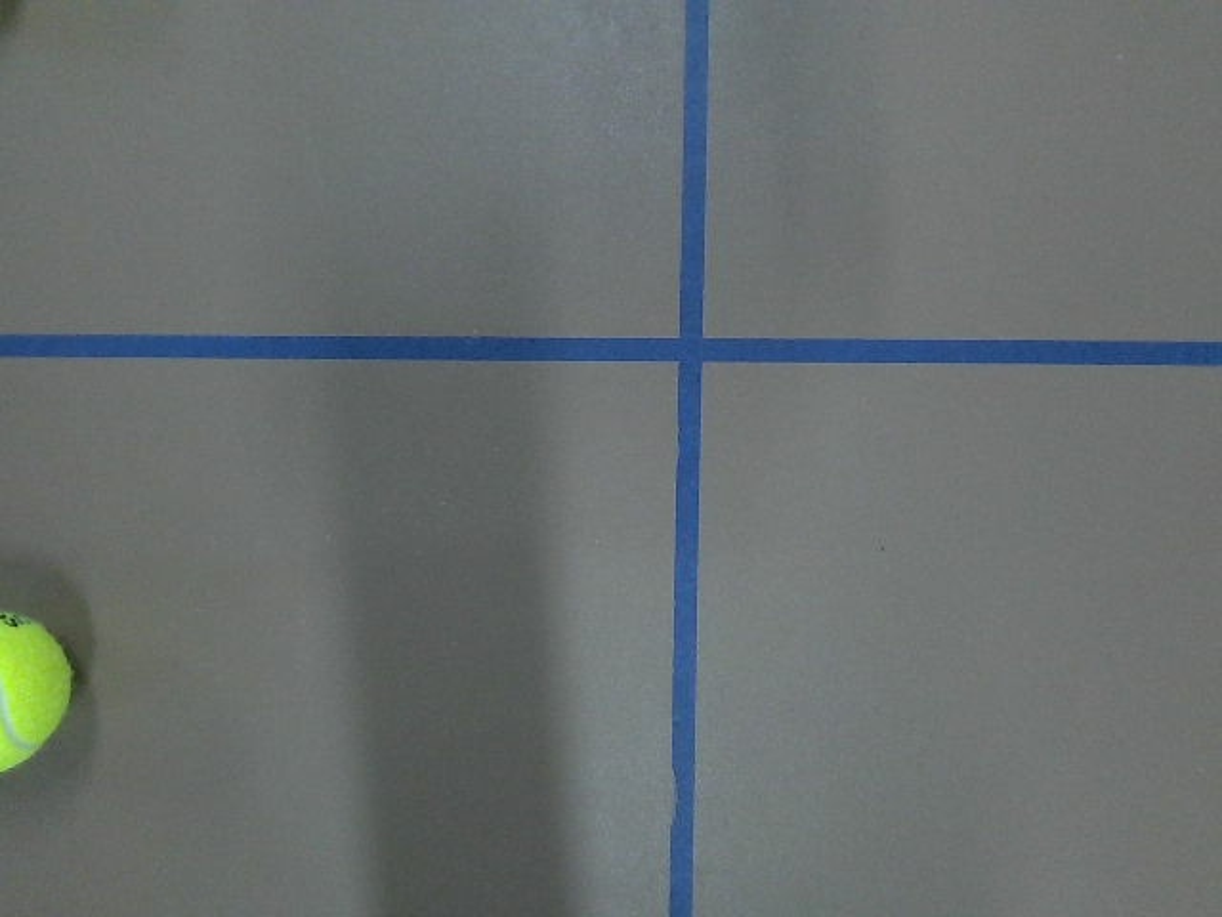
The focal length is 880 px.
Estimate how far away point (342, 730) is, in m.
0.393
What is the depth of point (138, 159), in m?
0.388
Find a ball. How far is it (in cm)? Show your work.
Position in the image: (35, 673)
Endpoints: (36, 621), (36, 751)
Apparent span = 751 - 621 = 130 px
True span ≈ 5.3 cm
Depth = focal length · true span / apparent span = 880 · 5.3 / 130 = 35.9 cm
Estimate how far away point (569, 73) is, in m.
0.379
